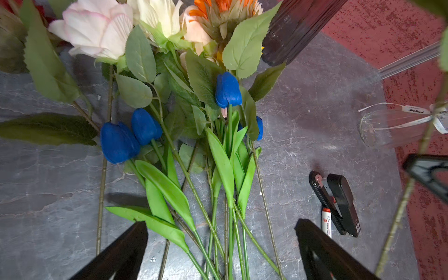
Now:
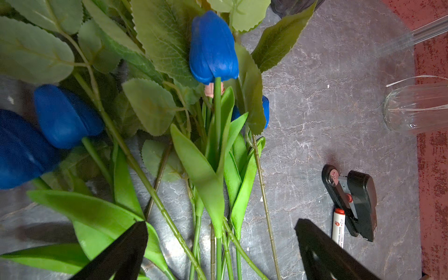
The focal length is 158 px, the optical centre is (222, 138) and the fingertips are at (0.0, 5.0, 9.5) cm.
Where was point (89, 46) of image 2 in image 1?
[158, 88]
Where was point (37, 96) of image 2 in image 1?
[135, 114]
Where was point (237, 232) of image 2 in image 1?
[242, 213]
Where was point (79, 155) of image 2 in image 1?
[147, 149]
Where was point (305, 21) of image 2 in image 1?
[280, 72]
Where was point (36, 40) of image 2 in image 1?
[138, 86]
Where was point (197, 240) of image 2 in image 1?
[214, 217]
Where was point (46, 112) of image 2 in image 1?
[139, 122]
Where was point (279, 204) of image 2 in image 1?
[275, 199]
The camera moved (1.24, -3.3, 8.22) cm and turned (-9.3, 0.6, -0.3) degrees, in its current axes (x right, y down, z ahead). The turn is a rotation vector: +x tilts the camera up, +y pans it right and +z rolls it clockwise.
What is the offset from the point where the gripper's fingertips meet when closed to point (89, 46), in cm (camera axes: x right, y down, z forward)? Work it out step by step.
In image 1: (158, 88)
Lens distortion: small
Corrected for the turn = (158, 88) rotated by (9.3, -0.6, 0.3) degrees = (152, 57)
Disparity in x = 152 - 89 = 63 px
Pixels from centre = 152 - 222 = -70 px
Depth = (focal length × move right - pixels from centre × move ahead) / disparity = (158 × 1.24 - (-70) × 8.22) / 63 = (195.92 - (-575.4)) / 63 = 771.32 / 63 = 12.2 cm
Right of the camera ≈ -10.3 cm
Down from the camera ≈ -6.7 cm
From the fingertips = (right, down, depth) - fingertips = (-10.3, -6.7, 12.2) - (0.0, 5.0, 9.5) = (-10.3, -11.7, 2.7) cm
Would closing now pinch that exact spot? no
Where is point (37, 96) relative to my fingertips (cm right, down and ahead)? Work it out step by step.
In image 1: (135, 114)
Lens distortion: small
Corrected for the turn = (135, 114) rotated by (9.3, -0.6, 0.3) degrees = (130, 86)
Disparity in x = 130 - 37 = 93 px
Pixels from centre = 130 - 222 = -92 px
Depth = (focal length × move right - pixels from centre × move ahead) / disparity = (158 × 1.24 - (-92) × 8.22) / 93 = (195.92 - (-756.24)) / 93 = 952.16 / 93 = 10.2 cm
Right of the camera = (x - centre x) × depth / focal length = (37 - 222) × 10.2 / 158 = -11.9 cm
Down from the camera = (y - centre y) × depth / focal length = (96 - 138) × 10.2 / 158 = -2.7 cm
From the fingertips = (right, down, depth) - fingertips = (-11.9, -2.7, 10.2) - (0.0, 5.0, 9.5) = (-11.9, -7.7, 0.7) cm
Would closing now pinch that exact spot? no
